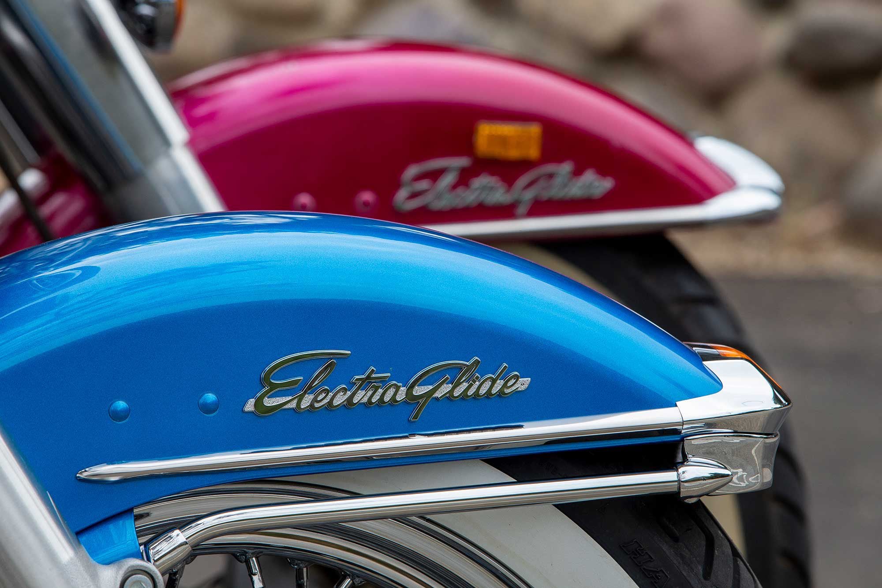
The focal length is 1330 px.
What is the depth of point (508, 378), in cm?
79.5
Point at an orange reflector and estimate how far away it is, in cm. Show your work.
Position in the image: (737, 354)
Endpoints: (701, 343), (779, 386)
Span in the image = √((779 - 701)² + (386 - 343)²) = 89 px
Actual span ≈ 5.8 cm
Distance = focal length · actual span / span in the image = 1330 · 5.8 / 89 = 86.7 cm
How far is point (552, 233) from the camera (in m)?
1.251
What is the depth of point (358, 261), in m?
0.795
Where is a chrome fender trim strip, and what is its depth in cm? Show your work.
Position in the image: (685, 417)
Endpoints: (76, 476), (786, 396)
Span in the image = √((786 - 76)² + (476 - 396)²) = 714 px
Actual span ≈ 42.7 cm
Distance = focal length · actual span / span in the image = 1330 · 42.7 / 714 = 79.5 cm
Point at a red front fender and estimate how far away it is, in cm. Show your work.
Position in the image: (446, 151)
Endpoints: (177, 107), (777, 186)
Span in the image = √((777 - 177)² + (186 - 107)²) = 605 px
Actual span ≈ 56.4 cm
Distance = focal length · actual span / span in the image = 1330 · 56.4 / 605 = 124.0 cm
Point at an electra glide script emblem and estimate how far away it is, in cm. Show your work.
Position in the image: (379, 387)
Endpoints: (247, 402), (527, 381)
Span in the image = √((527 - 247)² + (402 - 381)²) = 281 px
Actual span ≈ 16.6 cm
Distance = focal length · actual span / span in the image = 1330 · 16.6 / 281 = 78.6 cm
